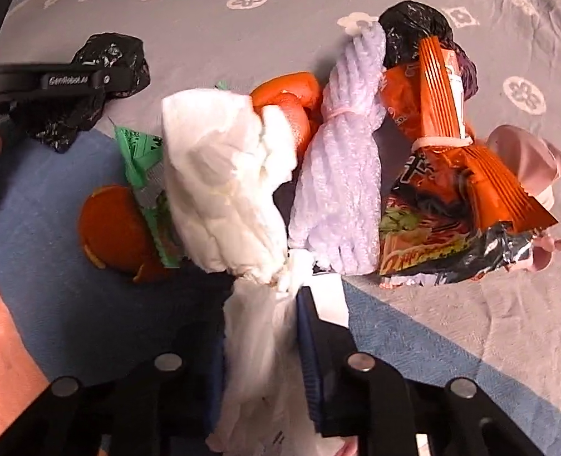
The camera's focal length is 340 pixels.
Work out how far pixel (x=185, y=152) is from the camera's viewpoint. Use cm.

about 11.0 centimetres

Is the waist near (x=340, y=177) farther from the camera than the green-and-silver foil packet near (x=146, y=161), or is it the other way around?

the green-and-silver foil packet

closest to cam between pixel (x=13, y=351) and pixel (x=201, y=10)?

pixel (x=13, y=351)

Can you estimate how far the pale pink rubbery scrap near (x=530, y=166) is from the orange printed snack wrapper near (x=452, y=161) (cm)?

about 5.7 centimetres

Give the depth of the orange printed snack wrapper near (x=452, y=161) relative to the camera. Use cm.

about 12.7 centimetres

What's the distance to the pale pink rubbery scrap near (x=530, y=166) from the camera position (cm)?

about 13.8 centimetres

